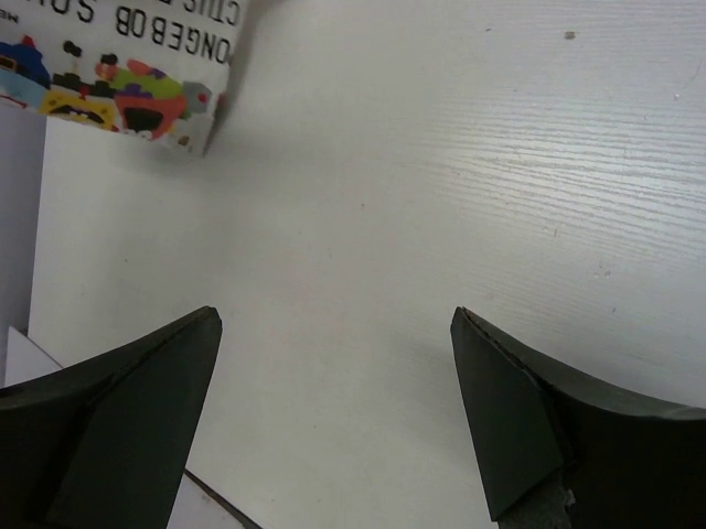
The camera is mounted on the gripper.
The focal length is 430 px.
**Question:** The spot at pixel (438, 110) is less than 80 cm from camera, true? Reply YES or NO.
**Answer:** YES

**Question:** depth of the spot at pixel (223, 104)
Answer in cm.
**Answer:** about 44.9 cm

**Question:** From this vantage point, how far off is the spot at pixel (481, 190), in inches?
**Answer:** about 12.3 in

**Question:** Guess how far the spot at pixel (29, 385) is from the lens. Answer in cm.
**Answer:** about 7.8 cm

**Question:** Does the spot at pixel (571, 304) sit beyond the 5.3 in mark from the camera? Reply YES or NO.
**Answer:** YES

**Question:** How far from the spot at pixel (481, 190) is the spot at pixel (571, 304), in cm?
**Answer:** about 10.0 cm

